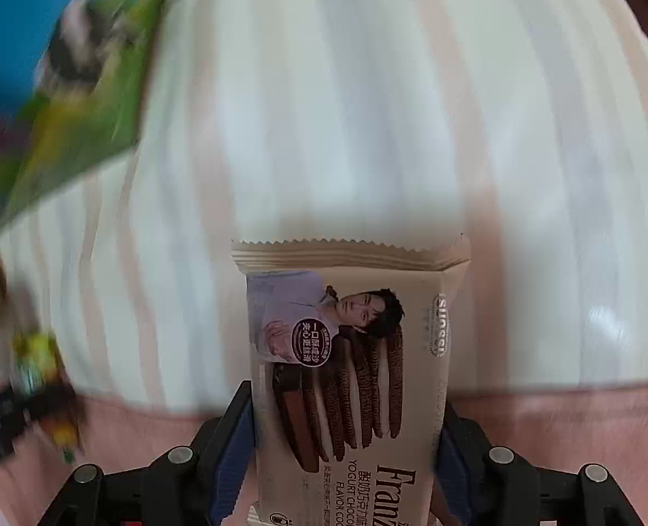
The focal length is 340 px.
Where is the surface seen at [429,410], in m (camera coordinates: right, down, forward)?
(0.033, 0.046, 0.095)

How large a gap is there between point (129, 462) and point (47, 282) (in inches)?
5.29

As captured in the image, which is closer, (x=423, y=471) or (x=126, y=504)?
(x=126, y=504)

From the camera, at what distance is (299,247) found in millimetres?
108

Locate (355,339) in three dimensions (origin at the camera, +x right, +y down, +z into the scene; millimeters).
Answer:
(9, 23, 101)

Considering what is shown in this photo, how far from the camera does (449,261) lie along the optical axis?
0.099 metres

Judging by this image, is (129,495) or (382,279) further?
(382,279)

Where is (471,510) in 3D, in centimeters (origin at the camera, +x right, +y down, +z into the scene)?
(3.5, 5.7, 5.8)

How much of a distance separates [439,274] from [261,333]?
0.059 m

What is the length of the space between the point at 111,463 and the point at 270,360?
172 millimetres

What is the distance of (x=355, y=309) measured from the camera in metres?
0.101

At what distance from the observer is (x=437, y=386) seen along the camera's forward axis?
0.095 m

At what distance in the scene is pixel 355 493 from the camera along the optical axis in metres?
0.099

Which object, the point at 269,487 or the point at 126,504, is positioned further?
the point at 269,487

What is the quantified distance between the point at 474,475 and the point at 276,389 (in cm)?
6.8

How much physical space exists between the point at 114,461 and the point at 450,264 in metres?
0.230

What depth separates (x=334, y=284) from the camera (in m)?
0.103

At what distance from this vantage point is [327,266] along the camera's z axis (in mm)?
106

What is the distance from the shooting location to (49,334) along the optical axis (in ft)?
0.583

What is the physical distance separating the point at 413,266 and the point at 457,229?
0.027m

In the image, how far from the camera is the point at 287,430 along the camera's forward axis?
0.345 ft
